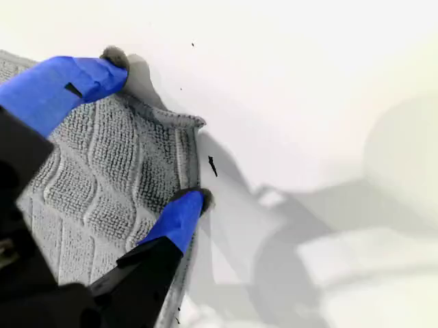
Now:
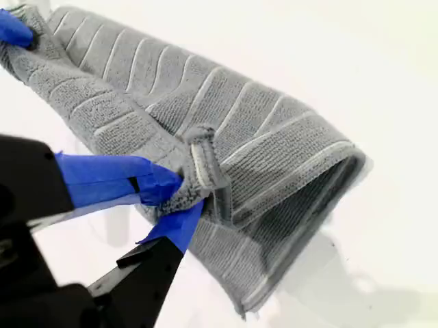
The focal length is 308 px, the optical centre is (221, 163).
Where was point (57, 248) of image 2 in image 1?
out of view
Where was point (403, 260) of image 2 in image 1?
out of view
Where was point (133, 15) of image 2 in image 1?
out of view
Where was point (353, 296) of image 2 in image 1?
out of view
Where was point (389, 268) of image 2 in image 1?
out of view
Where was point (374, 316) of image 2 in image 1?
out of view
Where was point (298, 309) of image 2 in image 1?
out of view
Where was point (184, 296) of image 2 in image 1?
out of view
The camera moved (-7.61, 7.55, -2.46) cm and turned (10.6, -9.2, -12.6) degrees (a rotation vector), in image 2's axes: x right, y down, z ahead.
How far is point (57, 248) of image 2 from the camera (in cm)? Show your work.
Same point in image 1: out of view, so can't triangulate
Depth ~ 32.0 cm
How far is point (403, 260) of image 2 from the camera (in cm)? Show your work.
Same point in image 1: out of view, so can't triangulate
Depth ~ 16.3 cm
